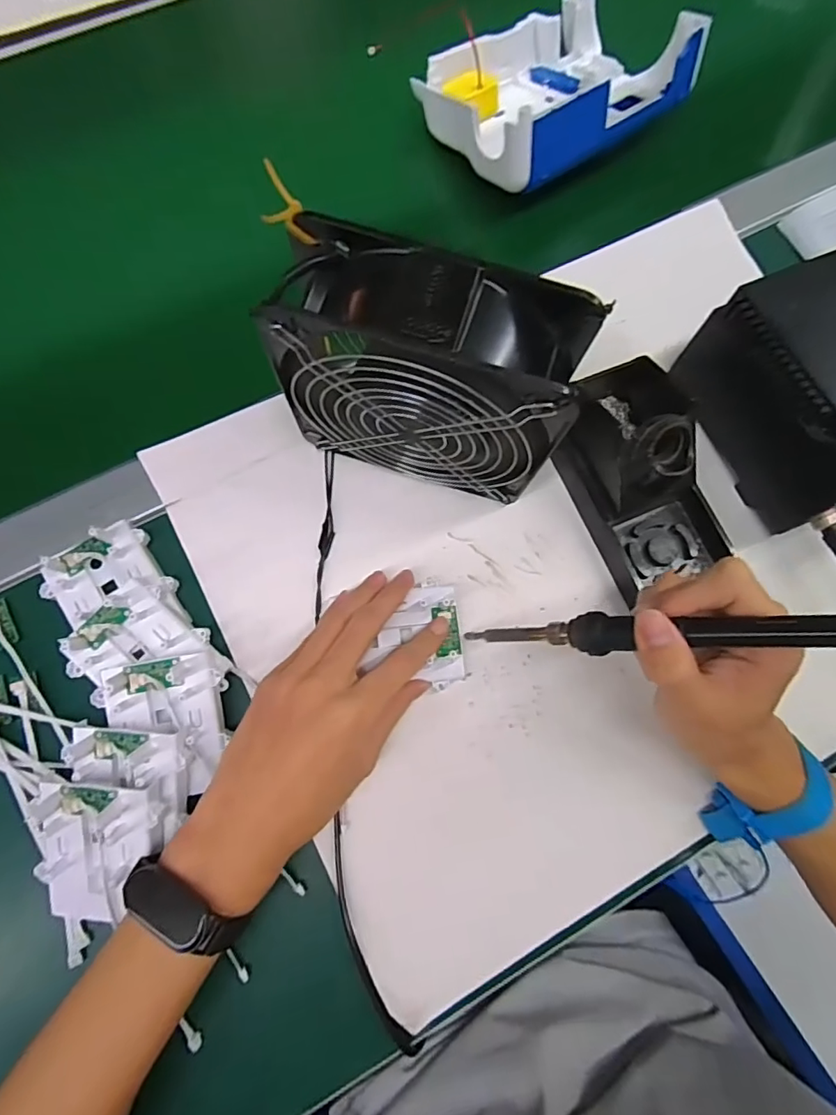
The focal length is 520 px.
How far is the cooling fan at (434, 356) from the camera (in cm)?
29.4
